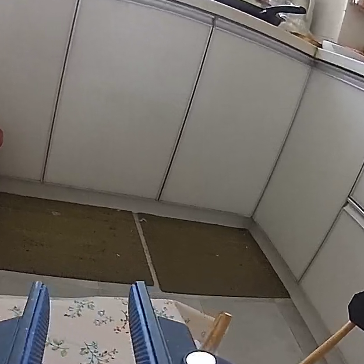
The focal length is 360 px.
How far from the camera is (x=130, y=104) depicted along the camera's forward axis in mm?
1066

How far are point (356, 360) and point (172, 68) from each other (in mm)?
980

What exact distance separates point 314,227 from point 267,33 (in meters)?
0.62

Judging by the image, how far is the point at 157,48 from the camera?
1.01 metres

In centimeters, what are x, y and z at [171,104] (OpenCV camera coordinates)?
(-2.7, -24.0, 110.6)

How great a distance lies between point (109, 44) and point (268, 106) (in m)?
0.57

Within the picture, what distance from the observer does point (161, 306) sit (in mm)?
529

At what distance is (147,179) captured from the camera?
1215mm

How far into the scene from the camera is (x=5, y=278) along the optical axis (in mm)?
795

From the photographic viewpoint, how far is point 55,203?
1.17 m

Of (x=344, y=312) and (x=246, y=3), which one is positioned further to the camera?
(x=246, y=3)

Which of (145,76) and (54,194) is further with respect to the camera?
(54,194)

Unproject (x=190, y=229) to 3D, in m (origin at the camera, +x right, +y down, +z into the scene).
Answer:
(0.034, 0.174, 1.324)

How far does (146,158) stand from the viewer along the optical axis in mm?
1171

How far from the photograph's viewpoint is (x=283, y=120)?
1245 millimetres

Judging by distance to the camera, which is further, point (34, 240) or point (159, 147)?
point (159, 147)

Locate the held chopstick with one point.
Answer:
[318,355]

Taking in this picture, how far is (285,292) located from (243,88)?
69.5 centimetres
